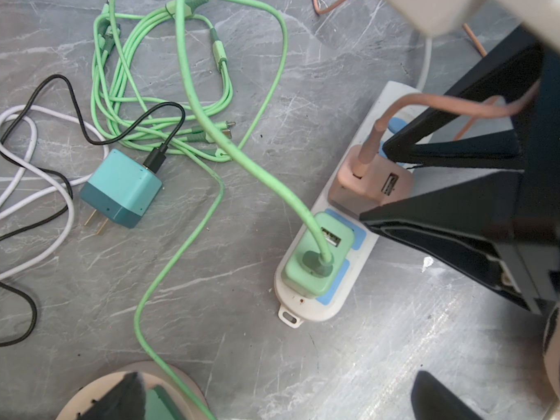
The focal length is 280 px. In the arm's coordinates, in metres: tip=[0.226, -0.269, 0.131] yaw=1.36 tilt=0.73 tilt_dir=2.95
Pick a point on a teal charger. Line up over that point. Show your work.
Teal charger: pixel (121, 188)
Where the gripper would land: (279, 346)
Gap right in the picture ~ -0.117 m
Gap up in the picture ~ 0.108 m
Picture right, in the arm's axes = (cos(yaw), sin(yaw)) = (cos(1.36), sin(1.36)) = (0.209, 0.978)
Picture up, in the arm's axes = (-sin(yaw), cos(yaw)) = (-0.978, 0.209)
Move = gap right * picture right + gap up * picture up = -0.117 * (0.209, 0.978) + 0.108 * (-0.978, 0.209) = (-0.130, -0.092) m
Goal = tip + move = (0.226, -0.269) + (-0.130, -0.092) = (0.096, -0.361) m
Distance to move = sqrt((-0.130)**2 + (-0.092)**2) = 0.159 m
Lined up before the move (within 0.02 m)? 0.159 >= 0.02, so no
